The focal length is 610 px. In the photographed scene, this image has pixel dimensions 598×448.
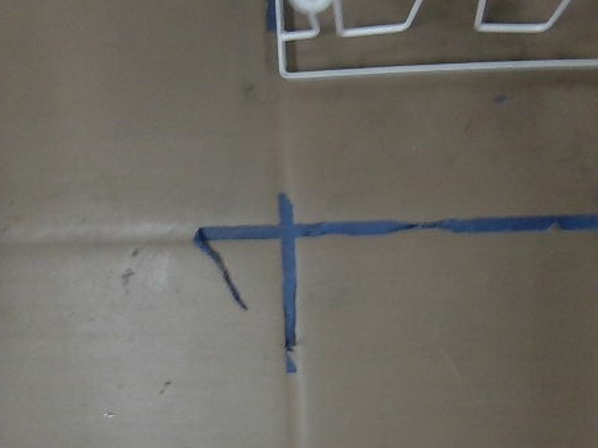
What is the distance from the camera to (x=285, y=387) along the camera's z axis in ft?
1.420

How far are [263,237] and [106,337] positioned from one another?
0.139m

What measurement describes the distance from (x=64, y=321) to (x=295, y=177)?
201 millimetres

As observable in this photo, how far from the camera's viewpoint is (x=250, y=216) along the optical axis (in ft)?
1.396

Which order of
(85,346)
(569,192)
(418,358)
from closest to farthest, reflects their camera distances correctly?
(569,192) → (418,358) → (85,346)

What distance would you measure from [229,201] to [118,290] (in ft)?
0.344

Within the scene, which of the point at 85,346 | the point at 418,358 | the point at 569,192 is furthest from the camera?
the point at 85,346

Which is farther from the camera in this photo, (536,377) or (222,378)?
(222,378)

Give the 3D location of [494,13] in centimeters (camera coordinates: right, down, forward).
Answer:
(12.4, -13.4, 38.8)

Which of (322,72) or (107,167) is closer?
(322,72)

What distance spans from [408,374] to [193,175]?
20.3 centimetres

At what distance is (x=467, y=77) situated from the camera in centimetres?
39.4

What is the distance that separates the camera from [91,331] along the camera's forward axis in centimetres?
45.2

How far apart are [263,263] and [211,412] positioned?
118 millimetres

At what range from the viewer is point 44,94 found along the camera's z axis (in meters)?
0.441

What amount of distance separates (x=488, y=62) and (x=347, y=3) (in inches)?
3.91

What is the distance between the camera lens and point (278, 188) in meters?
0.421

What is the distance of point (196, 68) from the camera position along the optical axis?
1.385ft

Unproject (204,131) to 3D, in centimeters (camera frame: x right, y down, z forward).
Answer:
(-6.4, -6.3, 42.5)

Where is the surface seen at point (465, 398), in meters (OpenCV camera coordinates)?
(0.114, 0.120, 0.413)

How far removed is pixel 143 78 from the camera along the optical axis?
0.429 metres

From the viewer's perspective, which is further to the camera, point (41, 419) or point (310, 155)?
point (41, 419)

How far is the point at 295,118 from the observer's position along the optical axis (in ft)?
1.360
